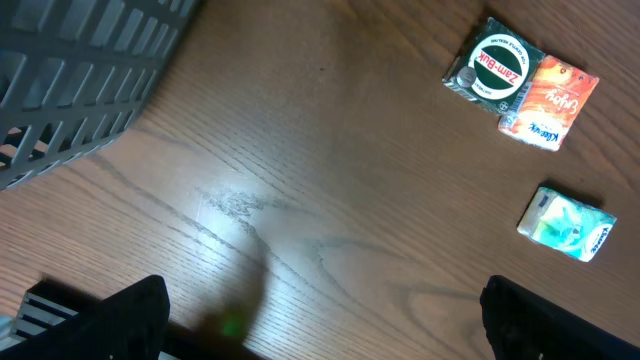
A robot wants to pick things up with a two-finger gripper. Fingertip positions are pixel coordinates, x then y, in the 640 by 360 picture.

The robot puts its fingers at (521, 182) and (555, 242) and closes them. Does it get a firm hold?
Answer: No

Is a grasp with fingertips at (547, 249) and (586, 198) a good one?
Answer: Yes

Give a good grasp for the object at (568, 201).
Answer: [[540, 250], [576, 190]]

